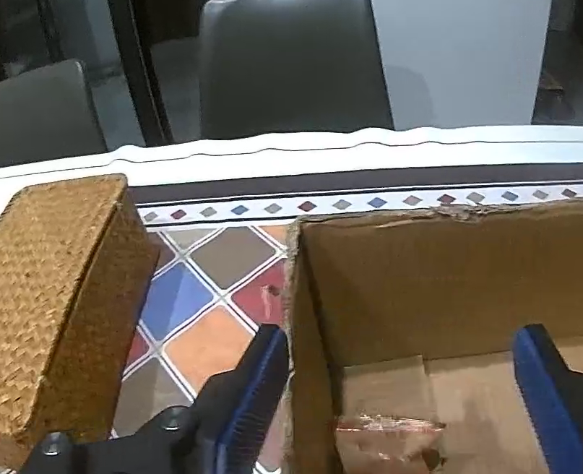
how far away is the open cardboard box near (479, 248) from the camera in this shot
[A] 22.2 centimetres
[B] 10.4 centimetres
A
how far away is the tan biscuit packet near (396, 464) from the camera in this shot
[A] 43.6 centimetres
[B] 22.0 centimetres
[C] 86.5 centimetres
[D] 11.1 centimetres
B
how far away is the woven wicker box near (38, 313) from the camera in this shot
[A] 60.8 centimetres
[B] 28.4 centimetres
B
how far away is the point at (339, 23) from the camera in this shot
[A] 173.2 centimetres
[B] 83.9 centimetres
B
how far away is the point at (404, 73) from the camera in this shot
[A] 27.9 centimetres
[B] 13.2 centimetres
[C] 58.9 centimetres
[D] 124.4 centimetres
D
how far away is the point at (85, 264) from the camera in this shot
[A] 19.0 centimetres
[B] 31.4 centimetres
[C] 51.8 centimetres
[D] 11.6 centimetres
B
